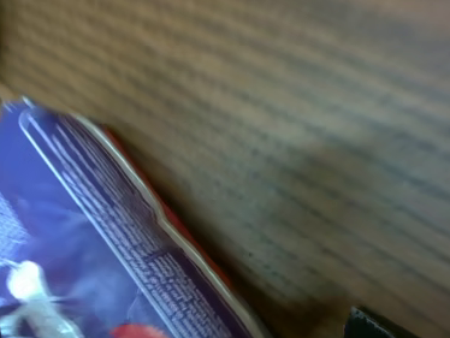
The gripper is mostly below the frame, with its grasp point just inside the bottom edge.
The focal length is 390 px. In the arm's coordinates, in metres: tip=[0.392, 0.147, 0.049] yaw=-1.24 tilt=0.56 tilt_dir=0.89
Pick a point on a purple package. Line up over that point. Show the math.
Purple package: pixel (47, 237)
Going straight down, the gripper lands at: (176, 318)
Gap right in the image ≈ -0.037 m
Gap up in the image ≈ 0.020 m
Image right, in the arm's axes = (cos(yaw), sin(yaw)) = (cos(-1.24), sin(-1.24)) = (0.325, -0.946)
Image up, in the arm's axes = (-sin(yaw), cos(yaw)) = (0.946, 0.325)
Move = gap right × image right + gap up × image up = -0.037 × (0.325, -0.946) + 0.020 × (0.946, 0.325) = (0.007, 0.042) m
Target = tip + move = (0.392, 0.147) + (0.007, 0.042) = (0.399, 0.189) m
Distance to move = √(0.007² + 0.042²) = 0.043 m
Lined up already (within 0.02 m)? 0.043 ≥ 0.02, so no
